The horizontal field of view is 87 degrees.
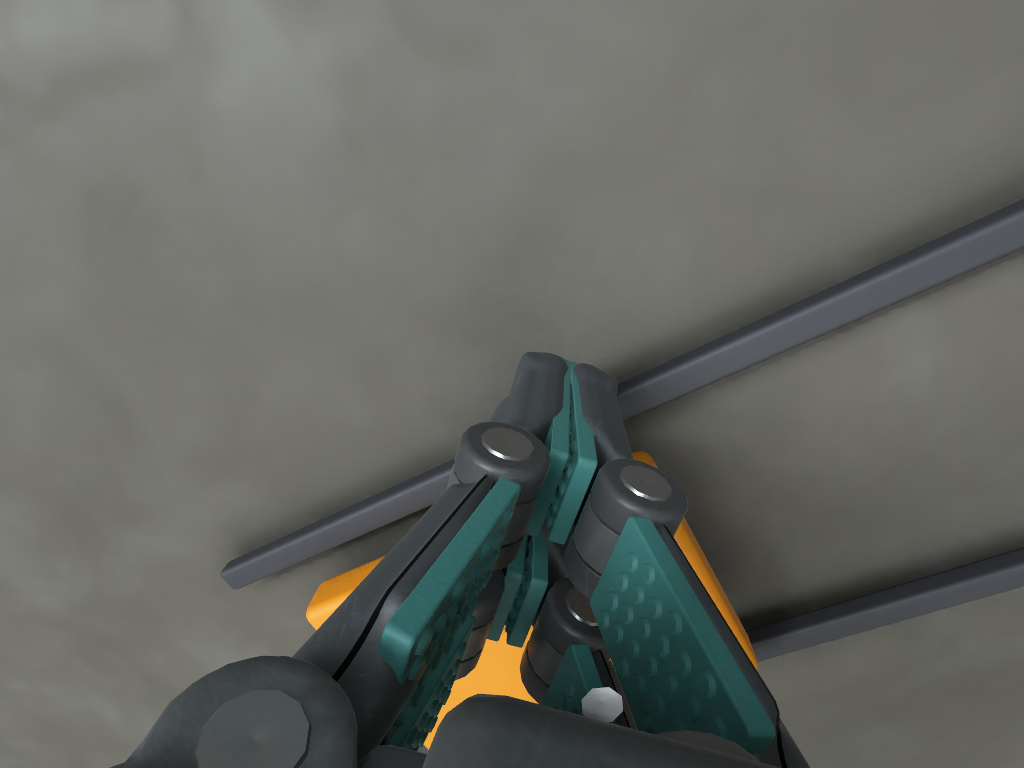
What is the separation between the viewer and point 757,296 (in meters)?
0.16

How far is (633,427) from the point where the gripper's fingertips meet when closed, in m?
0.06

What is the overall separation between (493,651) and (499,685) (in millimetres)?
17

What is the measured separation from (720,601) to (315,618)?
133mm

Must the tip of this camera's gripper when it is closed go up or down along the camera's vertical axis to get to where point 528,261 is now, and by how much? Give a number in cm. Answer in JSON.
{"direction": "up", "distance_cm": 5.8}

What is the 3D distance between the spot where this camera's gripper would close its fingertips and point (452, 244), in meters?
0.07

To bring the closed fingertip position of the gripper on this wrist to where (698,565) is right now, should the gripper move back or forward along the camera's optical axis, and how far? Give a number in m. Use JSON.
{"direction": "forward", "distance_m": 0.029}

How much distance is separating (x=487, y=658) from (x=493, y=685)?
0.54 inches

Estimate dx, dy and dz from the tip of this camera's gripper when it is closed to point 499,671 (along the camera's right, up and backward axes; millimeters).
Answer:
(-11, -77, -55)

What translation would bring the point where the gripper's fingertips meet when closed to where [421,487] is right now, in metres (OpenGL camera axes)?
(-0.037, -0.012, -0.048)

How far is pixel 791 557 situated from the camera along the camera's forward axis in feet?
0.65

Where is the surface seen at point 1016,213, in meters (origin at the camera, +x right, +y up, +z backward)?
(0.124, 0.042, -0.134)

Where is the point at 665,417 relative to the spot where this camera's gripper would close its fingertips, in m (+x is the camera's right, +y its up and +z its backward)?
(0.043, 0.011, -0.043)

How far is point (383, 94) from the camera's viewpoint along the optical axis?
0.14 m

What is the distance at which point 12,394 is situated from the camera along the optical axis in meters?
0.19

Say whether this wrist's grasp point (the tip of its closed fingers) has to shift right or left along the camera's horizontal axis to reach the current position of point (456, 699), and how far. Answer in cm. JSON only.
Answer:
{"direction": "left", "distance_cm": 2.7}

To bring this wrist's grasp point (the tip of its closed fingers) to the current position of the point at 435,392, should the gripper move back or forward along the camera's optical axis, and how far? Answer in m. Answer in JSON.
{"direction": "forward", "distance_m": 0.046}

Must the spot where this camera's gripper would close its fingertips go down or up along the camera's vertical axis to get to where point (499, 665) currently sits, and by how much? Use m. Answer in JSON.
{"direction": "down", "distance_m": 0.075}

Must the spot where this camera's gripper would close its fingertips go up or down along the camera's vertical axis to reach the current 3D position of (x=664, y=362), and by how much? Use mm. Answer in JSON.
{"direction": "up", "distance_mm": 29}

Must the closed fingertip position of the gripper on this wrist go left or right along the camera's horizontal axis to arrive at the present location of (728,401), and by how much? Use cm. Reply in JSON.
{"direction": "right", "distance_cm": 6.2}
